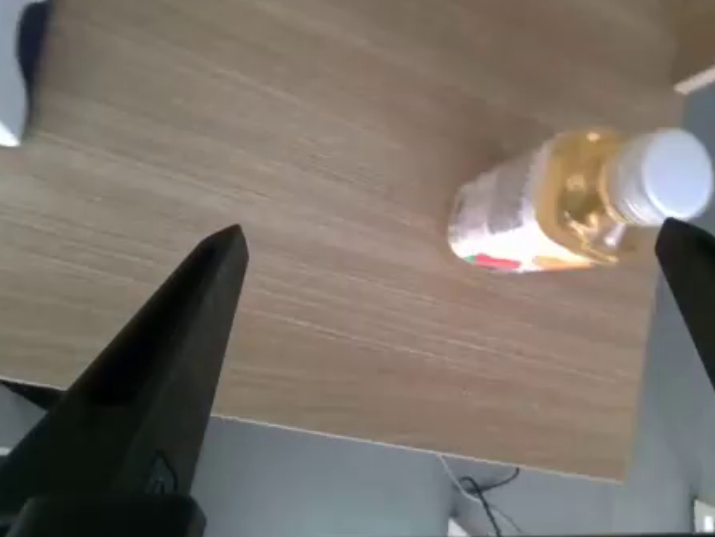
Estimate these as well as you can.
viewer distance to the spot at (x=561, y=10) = 405 mm
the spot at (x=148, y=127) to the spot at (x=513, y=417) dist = 309 mm
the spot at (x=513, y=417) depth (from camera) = 370 mm
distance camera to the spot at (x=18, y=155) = 299 mm
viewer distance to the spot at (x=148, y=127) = 318 mm
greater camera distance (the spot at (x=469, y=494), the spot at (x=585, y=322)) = The spot at (x=469, y=494)
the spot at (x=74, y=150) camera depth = 306 mm
